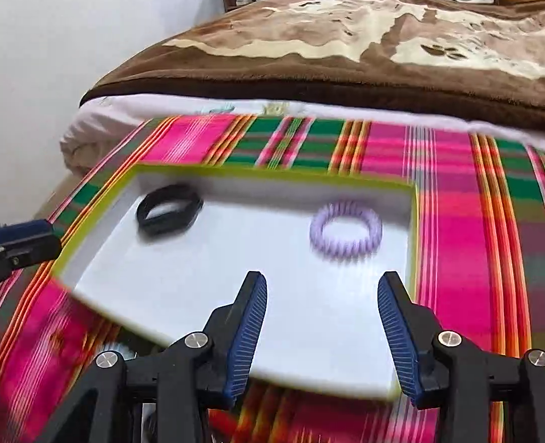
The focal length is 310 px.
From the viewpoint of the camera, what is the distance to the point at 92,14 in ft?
3.774

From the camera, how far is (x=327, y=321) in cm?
18.7

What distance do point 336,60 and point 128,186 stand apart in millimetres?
503

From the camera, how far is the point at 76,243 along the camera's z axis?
0.250 m

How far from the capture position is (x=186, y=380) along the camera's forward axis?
6.7 cm

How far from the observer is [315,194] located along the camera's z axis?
0.247 meters

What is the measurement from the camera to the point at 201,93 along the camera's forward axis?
56.6cm

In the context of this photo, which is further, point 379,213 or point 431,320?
point 379,213

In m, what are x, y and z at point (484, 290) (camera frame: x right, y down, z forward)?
(0.140, 0.049, 0.170)

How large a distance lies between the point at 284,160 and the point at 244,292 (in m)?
0.219

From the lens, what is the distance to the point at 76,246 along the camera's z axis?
25.0 centimetres

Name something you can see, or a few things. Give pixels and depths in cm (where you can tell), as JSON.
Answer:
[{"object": "lilac spiral coil ring", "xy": [346, 229]}, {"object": "brown plush blanket", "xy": [423, 66], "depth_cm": 54.6}]

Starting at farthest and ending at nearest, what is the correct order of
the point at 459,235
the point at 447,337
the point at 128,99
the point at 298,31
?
the point at 298,31 > the point at 128,99 > the point at 459,235 > the point at 447,337

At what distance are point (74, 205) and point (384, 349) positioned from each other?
37.2 cm

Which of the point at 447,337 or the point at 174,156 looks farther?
the point at 174,156

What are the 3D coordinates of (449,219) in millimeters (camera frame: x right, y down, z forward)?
(138, 0, 216)

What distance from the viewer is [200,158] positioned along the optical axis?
0.343 meters

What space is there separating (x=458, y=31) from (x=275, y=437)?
115.6cm
